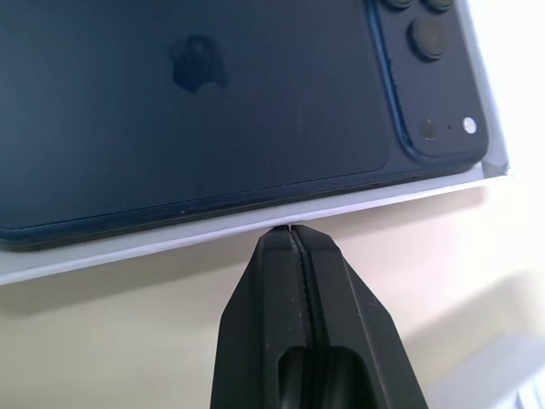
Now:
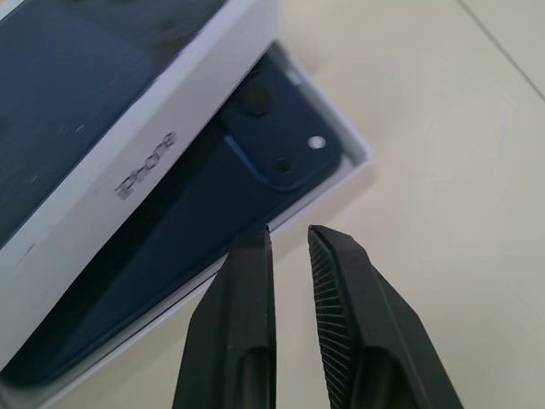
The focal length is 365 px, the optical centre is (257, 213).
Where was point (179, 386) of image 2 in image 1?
on the gripper
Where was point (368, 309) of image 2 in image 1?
on the gripper
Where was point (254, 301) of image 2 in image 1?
on the gripper
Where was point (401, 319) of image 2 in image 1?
on the gripper
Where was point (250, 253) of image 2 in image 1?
on the gripper
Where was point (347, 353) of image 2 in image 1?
on the gripper
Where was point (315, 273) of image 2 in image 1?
on the gripper
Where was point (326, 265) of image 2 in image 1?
on the gripper
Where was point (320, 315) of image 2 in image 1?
on the gripper
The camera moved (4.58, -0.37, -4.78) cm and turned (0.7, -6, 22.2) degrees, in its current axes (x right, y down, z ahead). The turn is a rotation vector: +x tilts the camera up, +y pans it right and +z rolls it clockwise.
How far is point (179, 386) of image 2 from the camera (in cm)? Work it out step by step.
In image 1: it moves with the camera, so can't triangulate
Depth by eye ≈ 5.7 cm
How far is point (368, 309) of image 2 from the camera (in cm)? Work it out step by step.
In image 1: it moves with the camera, so can't triangulate
Depth by eye ≈ 6.4 cm
